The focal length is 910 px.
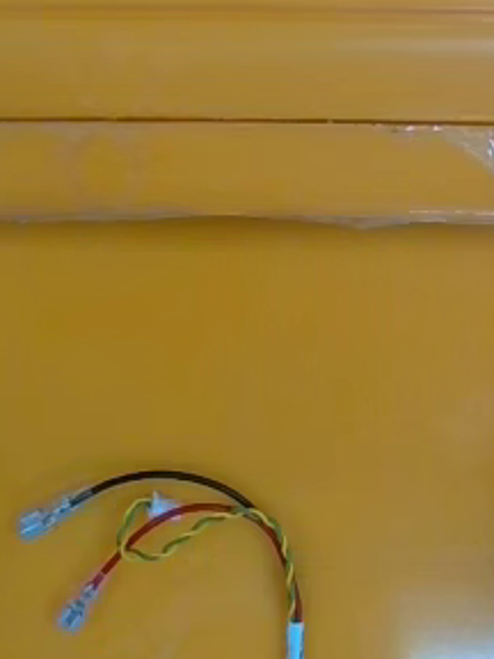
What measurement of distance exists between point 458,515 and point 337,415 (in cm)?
4.6

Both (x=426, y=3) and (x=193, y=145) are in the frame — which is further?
(x=426, y=3)

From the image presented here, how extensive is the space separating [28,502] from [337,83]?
0.455 feet

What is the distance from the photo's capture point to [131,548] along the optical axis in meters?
0.241

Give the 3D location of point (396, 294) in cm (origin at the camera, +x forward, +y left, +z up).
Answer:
(22.9, -3.6, 0.8)

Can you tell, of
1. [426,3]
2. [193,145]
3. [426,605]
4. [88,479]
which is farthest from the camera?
[426,605]

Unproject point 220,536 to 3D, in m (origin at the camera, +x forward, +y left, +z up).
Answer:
(0.243, 0.007, -0.056)

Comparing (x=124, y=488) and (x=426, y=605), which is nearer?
(x=124, y=488)

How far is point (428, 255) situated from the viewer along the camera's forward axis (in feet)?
0.747

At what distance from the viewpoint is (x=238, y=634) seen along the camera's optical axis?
0.252 meters

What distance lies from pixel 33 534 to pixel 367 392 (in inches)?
3.77

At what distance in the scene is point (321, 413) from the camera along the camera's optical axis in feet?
0.774

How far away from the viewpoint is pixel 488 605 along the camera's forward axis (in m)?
0.259

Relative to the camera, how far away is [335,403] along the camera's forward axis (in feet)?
0.773

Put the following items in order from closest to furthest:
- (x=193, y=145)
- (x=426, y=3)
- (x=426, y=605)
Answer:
(x=193, y=145)
(x=426, y=3)
(x=426, y=605)

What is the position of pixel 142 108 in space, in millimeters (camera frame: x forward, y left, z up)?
(148, 17, 35)

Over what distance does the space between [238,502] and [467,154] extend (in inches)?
4.69

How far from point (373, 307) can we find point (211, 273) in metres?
0.041

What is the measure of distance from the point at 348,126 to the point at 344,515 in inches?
4.91

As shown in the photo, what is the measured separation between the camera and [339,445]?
239 millimetres

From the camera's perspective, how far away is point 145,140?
149mm

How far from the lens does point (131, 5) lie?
0.203 m

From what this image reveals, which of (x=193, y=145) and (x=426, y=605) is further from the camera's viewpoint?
(x=426, y=605)
